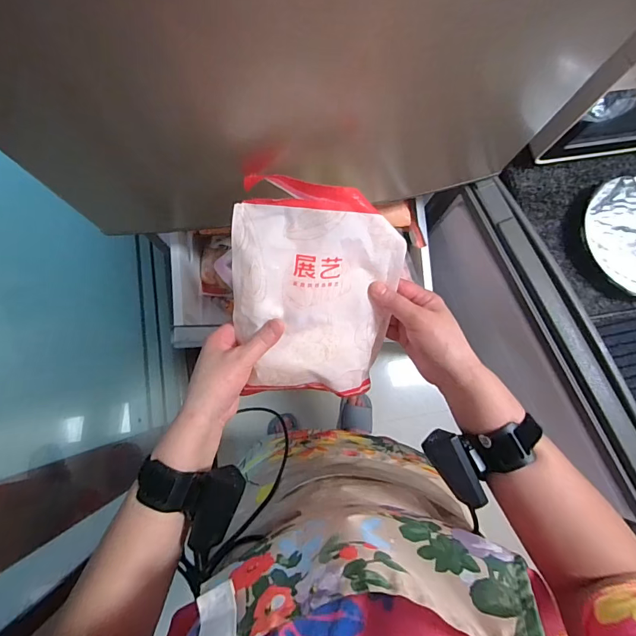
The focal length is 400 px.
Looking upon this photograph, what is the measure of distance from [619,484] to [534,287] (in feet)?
0.81

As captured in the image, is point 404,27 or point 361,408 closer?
point 404,27

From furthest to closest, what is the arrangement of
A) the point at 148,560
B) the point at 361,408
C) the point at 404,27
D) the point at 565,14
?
the point at 361,408
the point at 404,27
the point at 565,14
the point at 148,560

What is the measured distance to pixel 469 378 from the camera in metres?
0.39

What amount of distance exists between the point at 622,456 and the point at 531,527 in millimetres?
210

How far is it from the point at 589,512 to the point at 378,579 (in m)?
0.21

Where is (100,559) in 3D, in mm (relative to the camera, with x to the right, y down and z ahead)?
(-186, 203, 355)

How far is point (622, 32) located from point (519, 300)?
1.109 feet

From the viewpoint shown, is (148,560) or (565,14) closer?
(148,560)

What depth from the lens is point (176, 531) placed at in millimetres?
378

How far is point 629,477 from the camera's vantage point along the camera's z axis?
19.56 inches

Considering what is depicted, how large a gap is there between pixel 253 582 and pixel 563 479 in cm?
27.3

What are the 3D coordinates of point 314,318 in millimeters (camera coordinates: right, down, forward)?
(-5, -2, 416)

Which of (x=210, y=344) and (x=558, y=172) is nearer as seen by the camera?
(x=210, y=344)

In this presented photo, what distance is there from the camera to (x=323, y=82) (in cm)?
62.2

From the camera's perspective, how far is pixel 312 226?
0.38 metres

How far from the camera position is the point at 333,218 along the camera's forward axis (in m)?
0.37

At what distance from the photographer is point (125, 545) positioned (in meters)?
0.36

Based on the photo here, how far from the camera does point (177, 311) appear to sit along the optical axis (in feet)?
1.87

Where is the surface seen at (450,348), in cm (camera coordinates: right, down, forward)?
(12.6, 2.8, 39.3)

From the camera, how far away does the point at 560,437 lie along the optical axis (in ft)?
1.84

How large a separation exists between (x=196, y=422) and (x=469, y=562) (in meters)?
0.24

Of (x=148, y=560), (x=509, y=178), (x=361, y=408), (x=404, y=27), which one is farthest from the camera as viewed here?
(x=361, y=408)
